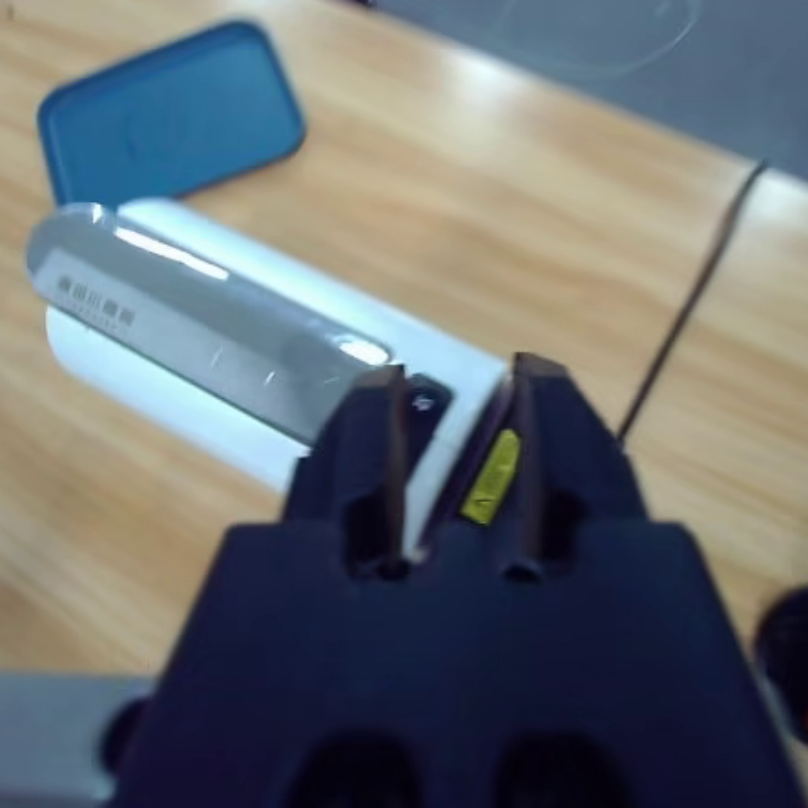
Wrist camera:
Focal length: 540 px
Give the true size of the blue tray located at (170, 115) along its longest axis.
a) 0.390m
b) 0.242m
Answer: b)
please estimate depth for the blue tray located at (170, 115)
a) 0.327m
b) 0.518m
Answer: b)
How far from the camera would you say the knife located at (207, 343) is?
a) 0.222m
b) 0.464m
c) 2.031m
d) 0.971m
Answer: a)
